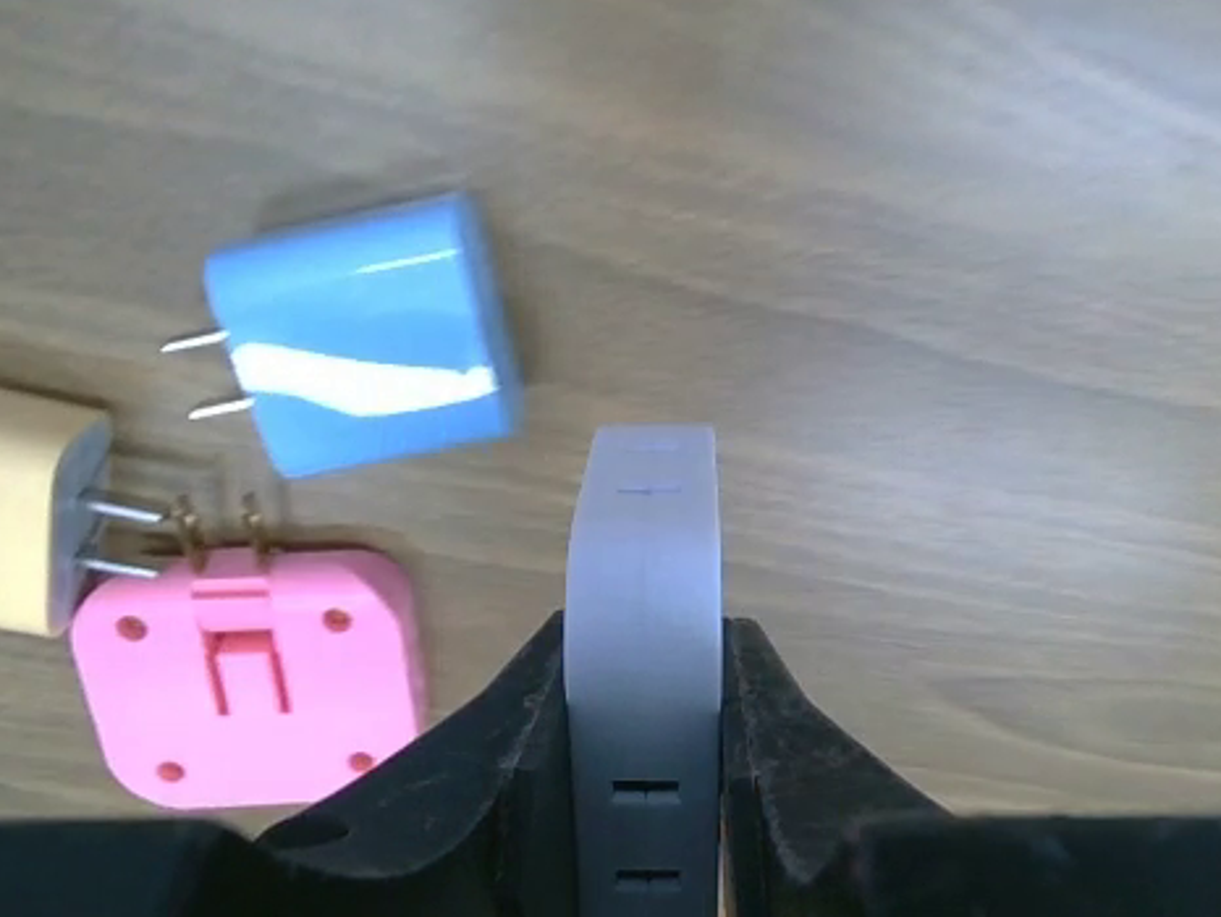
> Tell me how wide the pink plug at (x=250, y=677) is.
Roughly 0.068 m.
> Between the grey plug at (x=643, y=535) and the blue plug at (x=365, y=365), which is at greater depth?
The blue plug.
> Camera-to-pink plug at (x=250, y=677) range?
Roughly 0.209 m.
